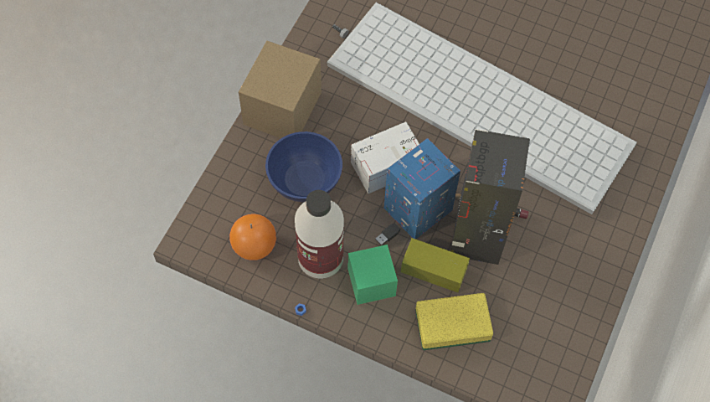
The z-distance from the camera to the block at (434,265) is 1.36 m.
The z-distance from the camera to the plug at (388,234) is 1.41 m.
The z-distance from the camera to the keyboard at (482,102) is 1.50 m.
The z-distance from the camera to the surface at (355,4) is 1.60 m.
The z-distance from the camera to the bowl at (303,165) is 1.46 m.
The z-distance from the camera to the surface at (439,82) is 1.51 m.
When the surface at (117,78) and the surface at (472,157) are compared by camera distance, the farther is the surface at (117,78).
